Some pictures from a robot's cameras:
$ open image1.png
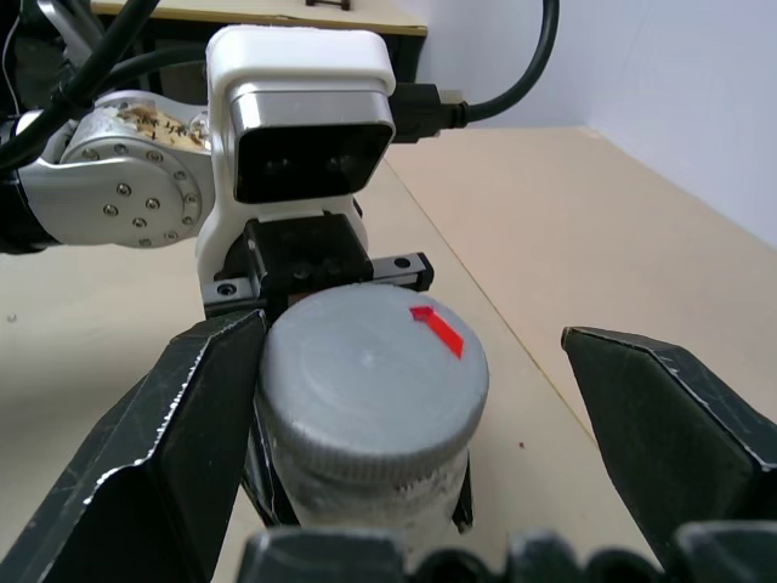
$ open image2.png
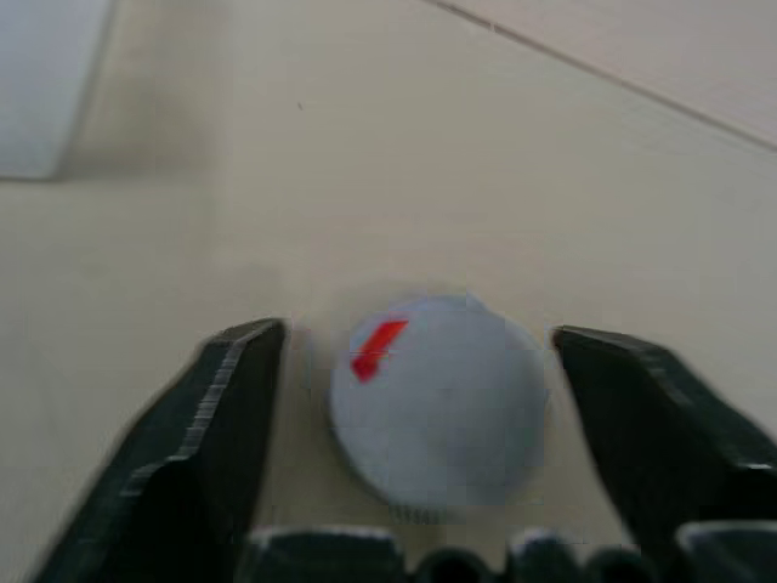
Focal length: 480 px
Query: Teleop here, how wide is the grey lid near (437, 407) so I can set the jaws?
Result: approximately 4.4cm
